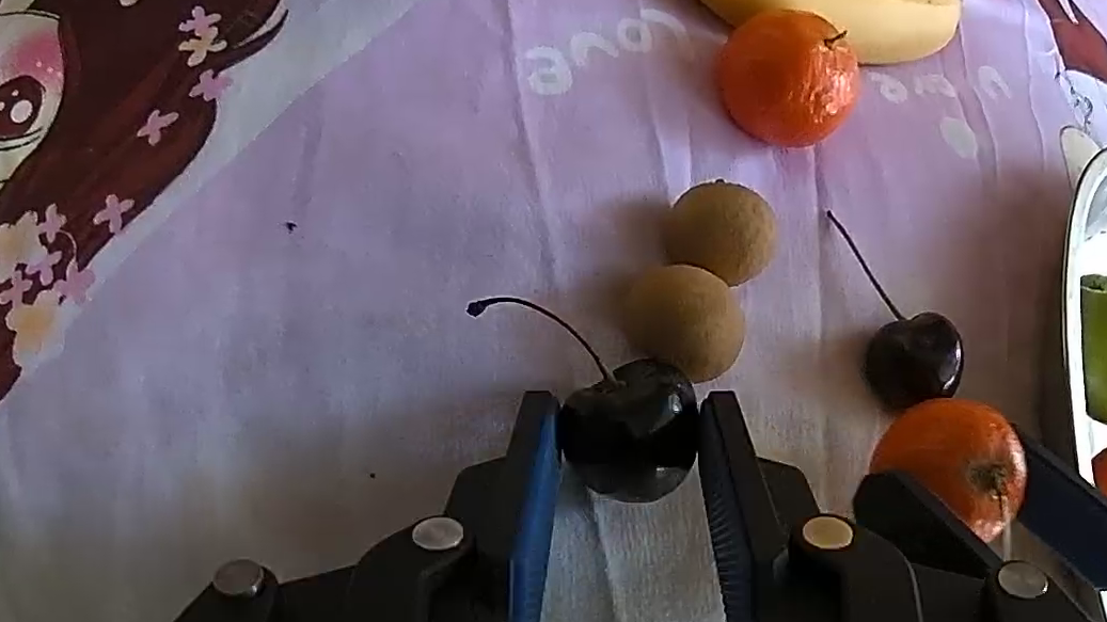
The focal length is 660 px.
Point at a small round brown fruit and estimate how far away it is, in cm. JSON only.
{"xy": [723, 225], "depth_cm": 14.6}
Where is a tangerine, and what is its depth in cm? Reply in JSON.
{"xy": [788, 76], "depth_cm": 16.5}
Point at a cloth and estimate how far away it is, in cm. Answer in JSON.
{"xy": [154, 177], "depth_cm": 12.2}
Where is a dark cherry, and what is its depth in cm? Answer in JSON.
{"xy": [628, 427], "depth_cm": 11.5}
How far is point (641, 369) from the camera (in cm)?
12.3
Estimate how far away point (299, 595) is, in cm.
7.0
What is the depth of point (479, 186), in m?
0.148
